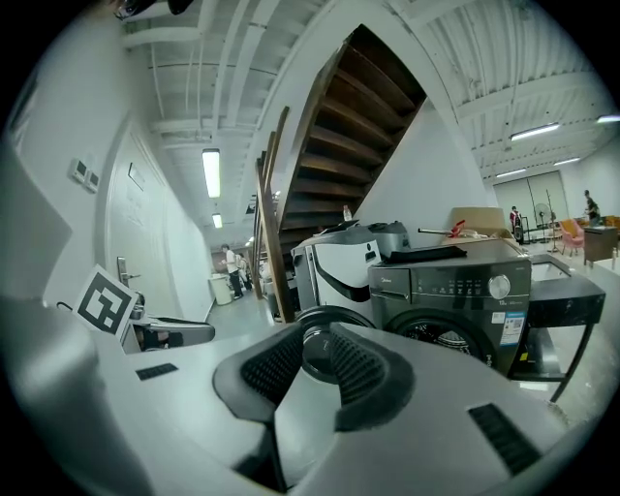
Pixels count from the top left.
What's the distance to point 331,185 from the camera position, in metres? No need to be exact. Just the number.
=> 1.8
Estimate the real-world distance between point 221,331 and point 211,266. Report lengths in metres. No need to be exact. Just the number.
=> 2.6
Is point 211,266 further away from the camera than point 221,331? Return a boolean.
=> true
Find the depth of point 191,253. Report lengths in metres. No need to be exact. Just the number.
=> 2.6
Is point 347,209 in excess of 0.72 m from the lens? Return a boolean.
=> true
